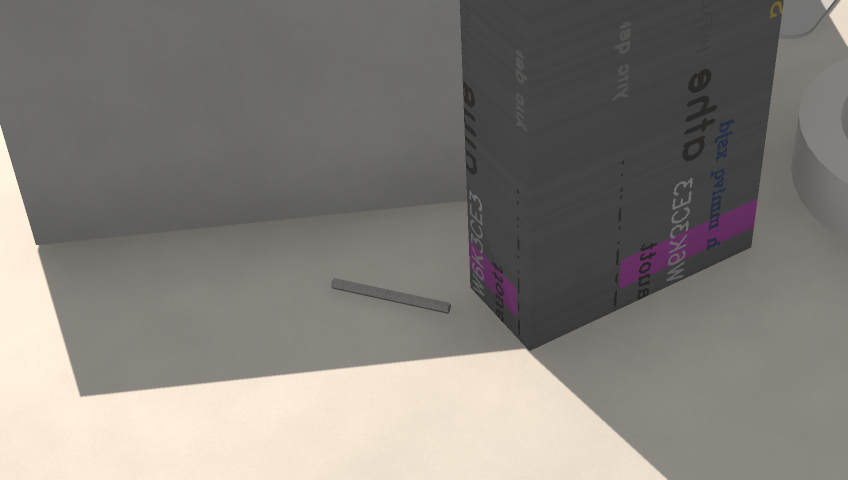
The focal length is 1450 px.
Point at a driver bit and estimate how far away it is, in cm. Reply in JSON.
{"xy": [391, 295], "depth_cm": 49.5}
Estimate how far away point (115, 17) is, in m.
0.468
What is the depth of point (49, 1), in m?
0.462
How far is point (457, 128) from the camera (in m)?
0.511
